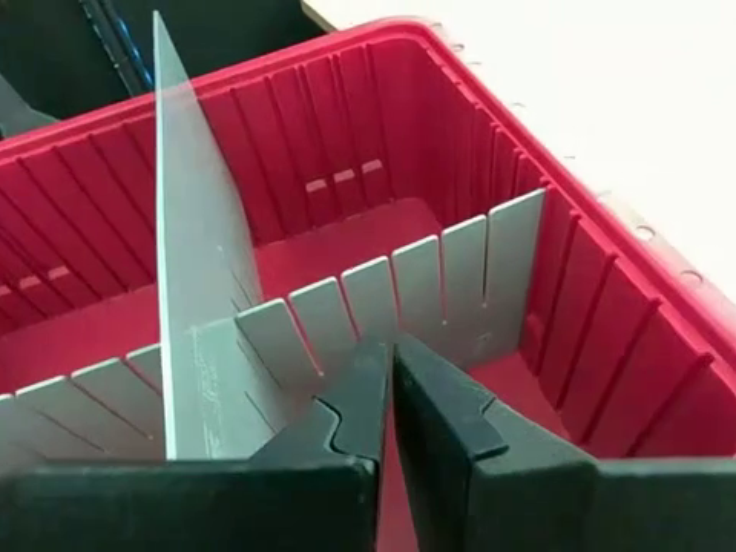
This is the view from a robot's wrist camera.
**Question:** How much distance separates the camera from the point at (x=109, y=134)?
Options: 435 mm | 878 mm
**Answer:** 435 mm

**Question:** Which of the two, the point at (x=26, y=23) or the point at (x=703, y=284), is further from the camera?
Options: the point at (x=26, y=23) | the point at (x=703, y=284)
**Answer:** the point at (x=26, y=23)

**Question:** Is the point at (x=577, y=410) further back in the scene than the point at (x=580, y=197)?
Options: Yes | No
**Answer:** Yes

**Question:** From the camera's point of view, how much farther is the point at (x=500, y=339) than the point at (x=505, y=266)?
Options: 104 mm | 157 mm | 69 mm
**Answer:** 69 mm

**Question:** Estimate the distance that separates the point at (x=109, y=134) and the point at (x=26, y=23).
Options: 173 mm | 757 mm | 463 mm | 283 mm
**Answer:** 463 mm

